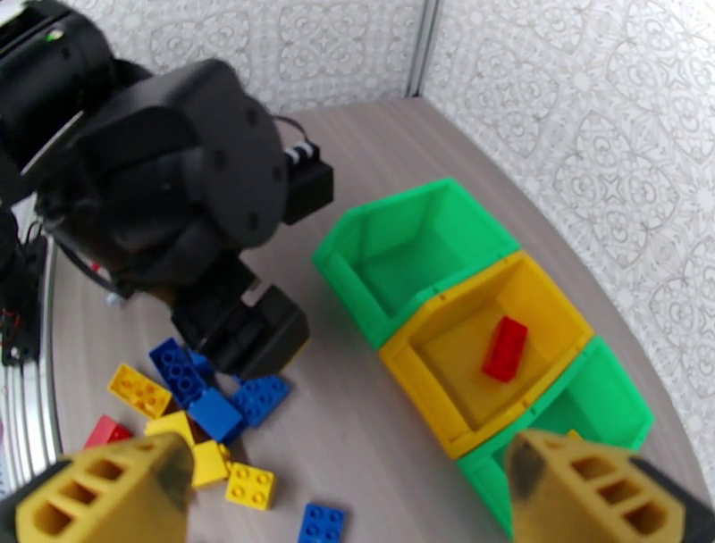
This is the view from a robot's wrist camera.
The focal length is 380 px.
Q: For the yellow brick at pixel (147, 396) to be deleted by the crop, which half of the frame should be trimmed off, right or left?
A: left
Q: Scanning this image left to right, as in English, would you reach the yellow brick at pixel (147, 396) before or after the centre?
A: before
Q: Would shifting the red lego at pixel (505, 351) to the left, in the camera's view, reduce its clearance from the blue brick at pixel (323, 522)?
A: yes
